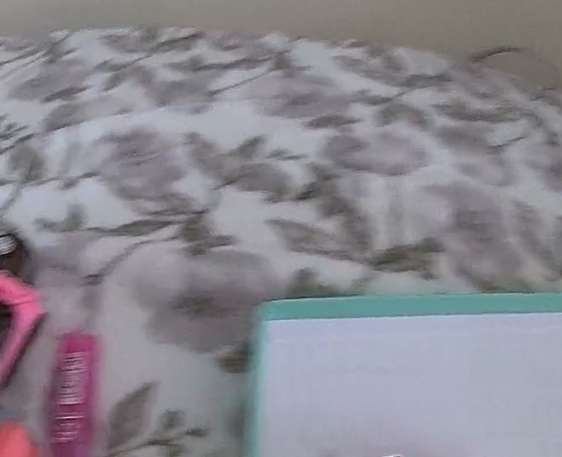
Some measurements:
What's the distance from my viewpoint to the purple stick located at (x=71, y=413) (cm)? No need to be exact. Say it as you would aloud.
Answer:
twenty centimetres
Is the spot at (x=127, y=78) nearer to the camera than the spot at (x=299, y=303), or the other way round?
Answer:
the spot at (x=299, y=303)
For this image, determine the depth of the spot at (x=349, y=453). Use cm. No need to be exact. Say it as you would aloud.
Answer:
twenty centimetres
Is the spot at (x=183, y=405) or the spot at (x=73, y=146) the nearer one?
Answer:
the spot at (x=183, y=405)
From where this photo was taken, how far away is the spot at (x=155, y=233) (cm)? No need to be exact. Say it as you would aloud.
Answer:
twenty-eight centimetres
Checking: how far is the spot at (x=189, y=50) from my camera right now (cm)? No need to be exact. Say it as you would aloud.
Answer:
forty-one centimetres
